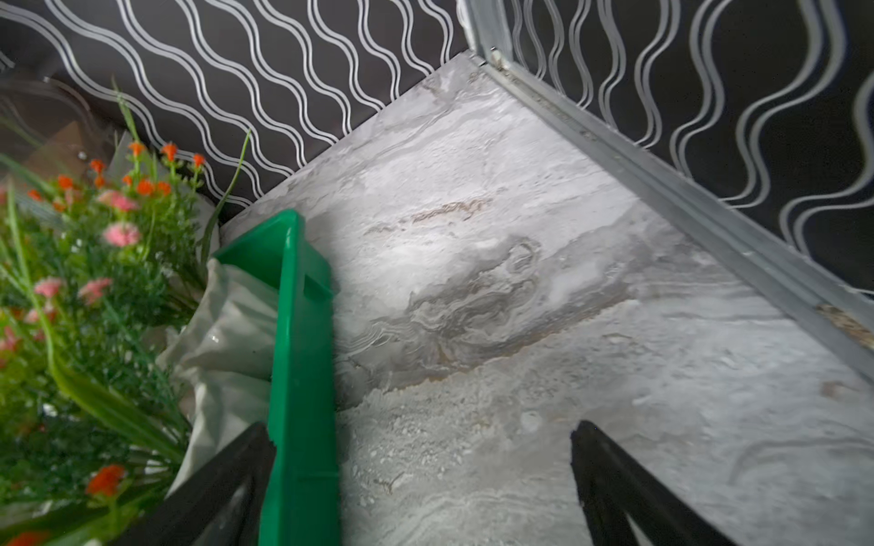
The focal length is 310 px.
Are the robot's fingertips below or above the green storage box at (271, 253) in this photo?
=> Below.
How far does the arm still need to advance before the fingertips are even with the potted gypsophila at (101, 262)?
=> 5.2cm.
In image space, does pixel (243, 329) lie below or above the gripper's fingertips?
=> Above.
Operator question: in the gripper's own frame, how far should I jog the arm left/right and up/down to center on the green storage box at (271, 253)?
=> Left by 13.9cm, down by 2.3cm.
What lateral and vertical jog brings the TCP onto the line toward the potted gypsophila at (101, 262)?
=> Left by 13.6cm, up by 3.3cm.
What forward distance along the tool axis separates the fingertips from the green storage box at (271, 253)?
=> 18.6cm.
